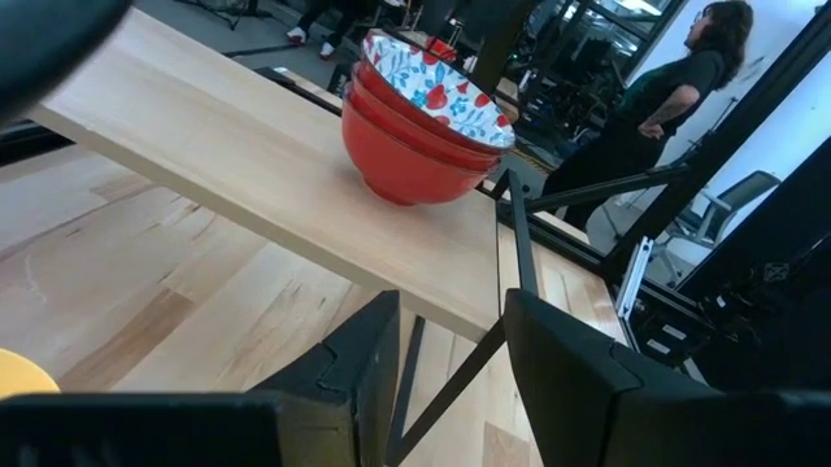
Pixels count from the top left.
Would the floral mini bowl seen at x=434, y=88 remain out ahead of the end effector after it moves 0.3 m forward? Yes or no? no
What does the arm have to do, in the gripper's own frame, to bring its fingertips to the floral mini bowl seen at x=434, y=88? right by 0.001 m / up by 0.053 m / forward by 0.232 m
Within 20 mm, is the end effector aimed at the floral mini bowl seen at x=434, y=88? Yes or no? no
